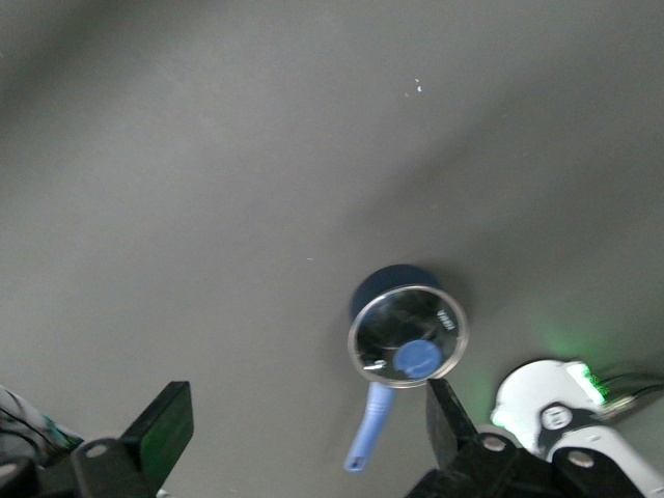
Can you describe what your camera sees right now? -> A small blue saucepan with a glass lid sits on a plain grey surface, with black gripper fingers at the bottom edge and a white device with a green light at the lower right.
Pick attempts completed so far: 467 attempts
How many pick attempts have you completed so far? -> I have completed 467 pick attempts so far.
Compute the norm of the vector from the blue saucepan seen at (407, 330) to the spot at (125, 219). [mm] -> 438
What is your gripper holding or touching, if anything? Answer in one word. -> Nothing
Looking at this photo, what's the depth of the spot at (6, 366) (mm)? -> 643
